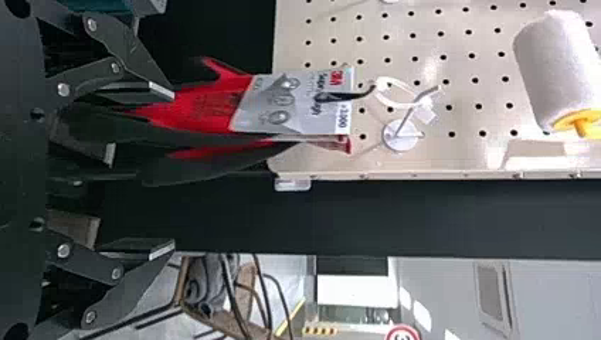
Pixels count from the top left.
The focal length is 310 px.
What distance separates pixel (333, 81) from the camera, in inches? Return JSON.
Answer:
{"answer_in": 9.5}
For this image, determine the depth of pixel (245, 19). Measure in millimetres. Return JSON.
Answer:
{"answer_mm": 460}
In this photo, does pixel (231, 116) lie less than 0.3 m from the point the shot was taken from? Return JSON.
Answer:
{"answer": true}
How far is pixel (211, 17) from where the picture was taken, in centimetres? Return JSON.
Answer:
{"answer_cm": 47.6}
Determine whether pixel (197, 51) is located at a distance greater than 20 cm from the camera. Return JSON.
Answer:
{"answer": true}
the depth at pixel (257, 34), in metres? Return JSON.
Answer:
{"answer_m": 0.454}
